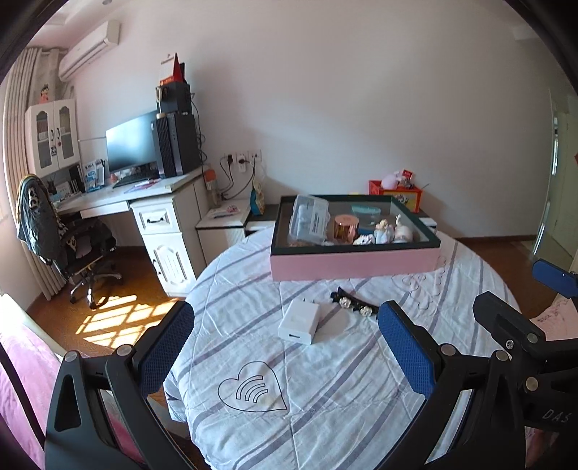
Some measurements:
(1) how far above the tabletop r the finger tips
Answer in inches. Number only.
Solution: 4.8
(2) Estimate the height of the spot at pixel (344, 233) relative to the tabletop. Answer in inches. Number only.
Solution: 1.3
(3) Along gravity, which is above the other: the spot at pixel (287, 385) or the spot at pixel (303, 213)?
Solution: spot at pixel (303, 213)
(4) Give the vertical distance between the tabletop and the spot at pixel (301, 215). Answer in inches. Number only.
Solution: 2.8
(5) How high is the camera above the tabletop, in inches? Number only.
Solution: 8.4
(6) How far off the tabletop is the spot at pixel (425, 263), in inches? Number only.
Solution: 0.7
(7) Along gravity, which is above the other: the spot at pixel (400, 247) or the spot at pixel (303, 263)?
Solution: spot at pixel (400, 247)
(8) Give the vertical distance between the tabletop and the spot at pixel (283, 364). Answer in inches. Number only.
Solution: 0.0
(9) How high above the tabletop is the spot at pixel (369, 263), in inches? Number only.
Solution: 1.0
